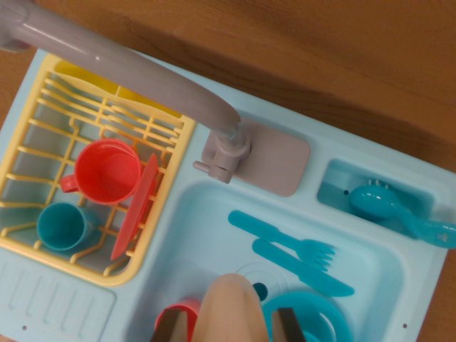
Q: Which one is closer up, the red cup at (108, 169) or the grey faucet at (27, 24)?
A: The grey faucet.
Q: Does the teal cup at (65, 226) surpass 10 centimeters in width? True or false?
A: False.
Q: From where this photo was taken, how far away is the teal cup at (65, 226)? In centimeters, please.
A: 41.3 centimeters.
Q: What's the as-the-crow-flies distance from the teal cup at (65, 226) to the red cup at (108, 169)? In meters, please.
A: 0.066 meters.
